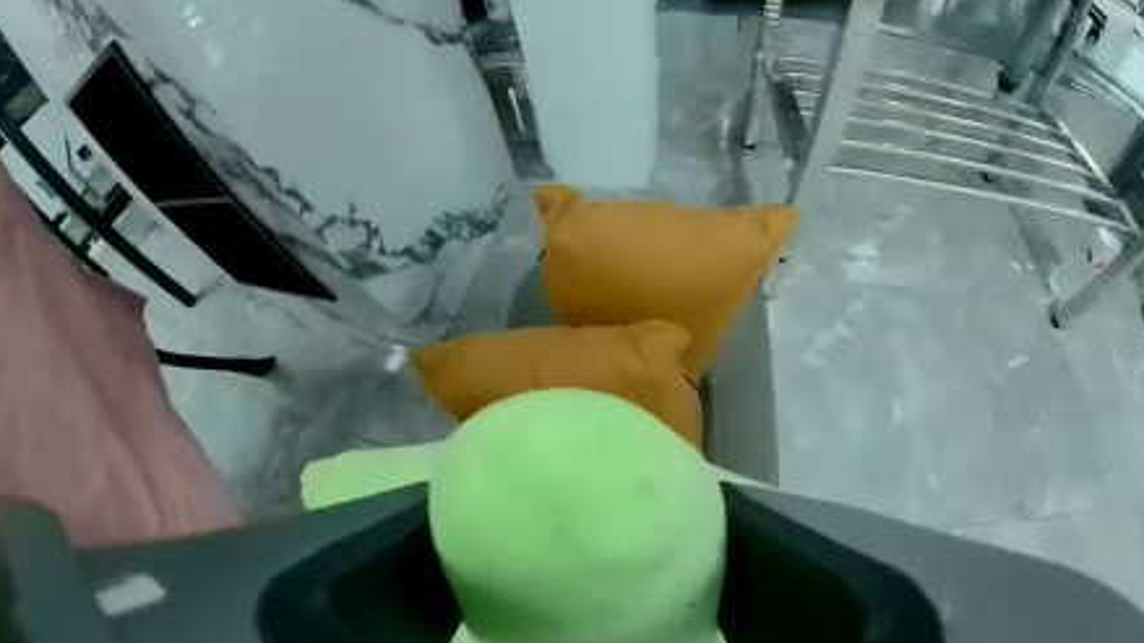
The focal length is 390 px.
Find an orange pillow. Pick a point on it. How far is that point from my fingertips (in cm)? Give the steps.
Where the fingertips would meet: pixel (567, 475), depth ≈ 10.7 cm
Orange pillow: pixel (624, 264), depth ≈ 27.2 cm
Ahead = object depth − fingertip depth = 27.2 − 10.7 = 16.5 cm
Right of the fingertips ≈ 2.9 cm
Down from the fingertips ≈ -7.1 cm
Distance = √(ahead² + right² + down²) = √(16.5² + 2.9² + (-7.1)²) = 18.2 cm
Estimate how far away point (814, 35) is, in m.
0.628
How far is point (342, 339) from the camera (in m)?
0.686
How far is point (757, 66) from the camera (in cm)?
69.4
